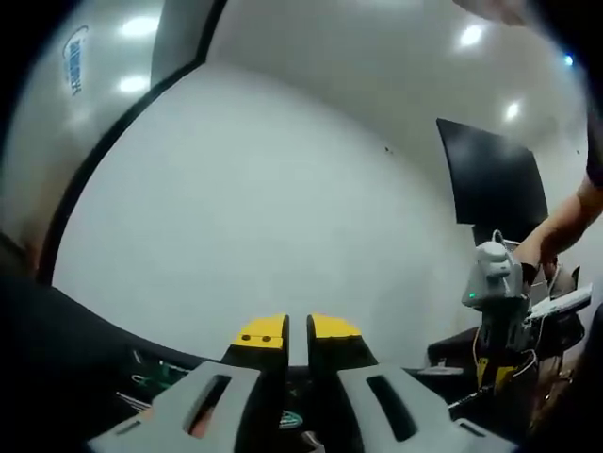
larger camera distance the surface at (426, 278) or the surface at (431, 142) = The surface at (431, 142).
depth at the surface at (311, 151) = 41.2 inches.
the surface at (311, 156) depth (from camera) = 40.6 inches.
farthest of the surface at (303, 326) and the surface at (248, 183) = The surface at (248, 183).
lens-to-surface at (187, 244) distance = 22.3 inches.
